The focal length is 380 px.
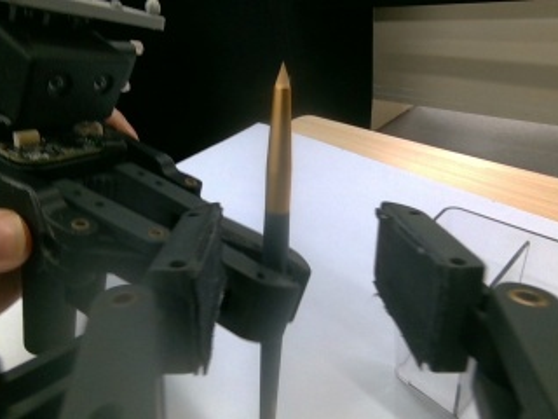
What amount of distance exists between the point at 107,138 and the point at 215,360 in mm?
193

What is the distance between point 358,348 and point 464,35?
142.8cm

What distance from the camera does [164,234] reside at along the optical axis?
11.7 centimetres

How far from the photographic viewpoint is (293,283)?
11.2cm

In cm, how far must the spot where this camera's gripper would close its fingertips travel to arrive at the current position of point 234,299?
2.8

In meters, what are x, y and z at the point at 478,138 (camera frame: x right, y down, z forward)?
(0.924, -0.327, 1.777)

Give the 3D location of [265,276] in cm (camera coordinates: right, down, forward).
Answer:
(-0.4, 2.0, 11.1)

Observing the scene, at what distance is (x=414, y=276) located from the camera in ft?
0.253

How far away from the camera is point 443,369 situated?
0.074m

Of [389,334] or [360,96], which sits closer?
[389,334]

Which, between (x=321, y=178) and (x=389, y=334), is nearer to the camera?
(x=389, y=334)

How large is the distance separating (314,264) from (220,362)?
121 millimetres

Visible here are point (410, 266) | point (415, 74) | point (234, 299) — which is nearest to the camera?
point (410, 266)

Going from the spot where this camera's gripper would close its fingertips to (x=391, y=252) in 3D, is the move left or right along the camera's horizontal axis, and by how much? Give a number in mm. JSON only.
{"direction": "right", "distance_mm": 20}

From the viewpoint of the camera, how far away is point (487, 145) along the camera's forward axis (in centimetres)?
171.7

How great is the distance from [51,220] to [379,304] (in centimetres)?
25.0

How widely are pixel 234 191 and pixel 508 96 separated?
1.278 metres

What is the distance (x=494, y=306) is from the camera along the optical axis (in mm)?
63

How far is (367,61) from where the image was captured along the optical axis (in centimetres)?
134.7

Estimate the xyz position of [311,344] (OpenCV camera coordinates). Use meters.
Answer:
(0.024, 0.100, 0.281)

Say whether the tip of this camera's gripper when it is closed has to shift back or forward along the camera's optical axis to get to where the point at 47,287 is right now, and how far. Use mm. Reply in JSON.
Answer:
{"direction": "forward", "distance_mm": 58}

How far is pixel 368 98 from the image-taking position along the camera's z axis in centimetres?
143.5

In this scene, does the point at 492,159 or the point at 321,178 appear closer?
the point at 321,178

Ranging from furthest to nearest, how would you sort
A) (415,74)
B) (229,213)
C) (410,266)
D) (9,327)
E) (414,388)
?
1. (415,74)
2. (229,213)
3. (9,327)
4. (414,388)
5. (410,266)

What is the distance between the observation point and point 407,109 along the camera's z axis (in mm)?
2170

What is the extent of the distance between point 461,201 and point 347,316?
0.600 ft

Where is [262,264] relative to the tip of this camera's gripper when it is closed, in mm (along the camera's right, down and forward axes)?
(-10, 11, 4)
